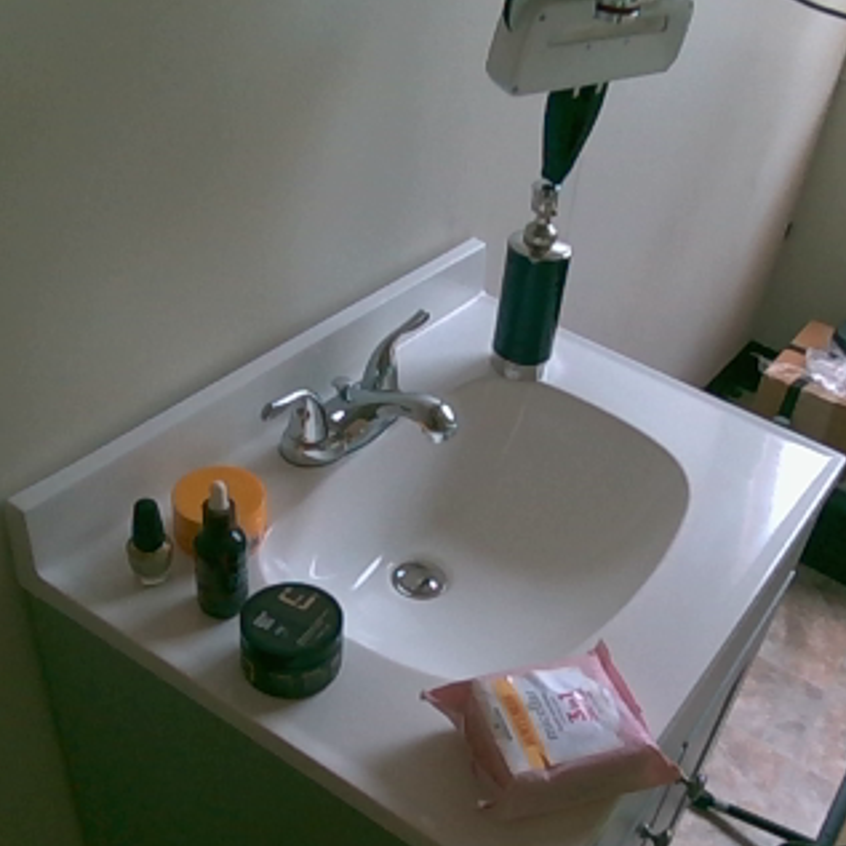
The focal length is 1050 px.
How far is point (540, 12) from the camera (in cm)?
80.3
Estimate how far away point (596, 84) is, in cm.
90.7
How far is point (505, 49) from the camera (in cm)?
82.6
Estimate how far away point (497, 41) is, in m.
0.830
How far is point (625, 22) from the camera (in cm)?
87.2
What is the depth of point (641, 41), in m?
0.896
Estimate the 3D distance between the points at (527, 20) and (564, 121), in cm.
12.1
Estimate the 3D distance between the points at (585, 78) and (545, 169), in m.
0.100
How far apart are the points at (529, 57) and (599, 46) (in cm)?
7.7
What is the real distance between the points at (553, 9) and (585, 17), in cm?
4.0
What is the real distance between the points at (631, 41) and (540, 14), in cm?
11.7
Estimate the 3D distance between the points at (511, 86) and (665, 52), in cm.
17.5
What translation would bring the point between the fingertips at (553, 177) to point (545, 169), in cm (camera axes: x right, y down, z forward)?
-0.8, -0.5, -0.5
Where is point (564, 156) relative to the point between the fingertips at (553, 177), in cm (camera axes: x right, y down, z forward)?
0.8, -0.9, -2.8
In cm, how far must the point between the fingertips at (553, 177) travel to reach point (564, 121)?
6.5
